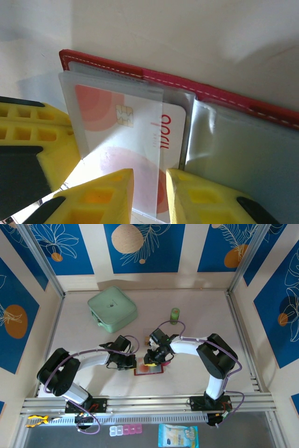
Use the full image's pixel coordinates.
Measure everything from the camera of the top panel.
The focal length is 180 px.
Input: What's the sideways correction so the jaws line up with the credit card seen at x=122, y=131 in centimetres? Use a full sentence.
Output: The off-center distance of the credit card seen at x=122, y=131 from the gripper centerline is 1.4 centimeters left.
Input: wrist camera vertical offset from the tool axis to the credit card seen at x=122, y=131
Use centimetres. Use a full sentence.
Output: On the wrist cam picture, the credit card seen at x=122, y=131 is away from where the fingers aim, vertically, by 2.4 centimeters up.
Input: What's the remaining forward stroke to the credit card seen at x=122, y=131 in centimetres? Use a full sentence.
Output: Along the gripper's pointing direction, the credit card seen at x=122, y=131 lies ahead of the fingertips by 0.7 centimeters.
